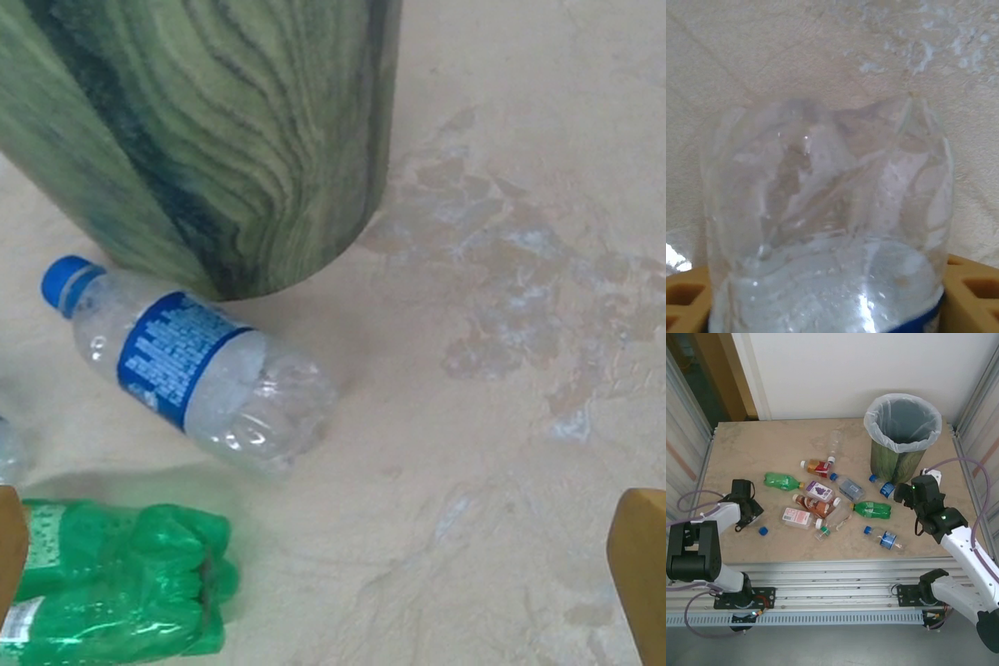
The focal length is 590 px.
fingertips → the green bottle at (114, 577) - 17.9 centimetres.
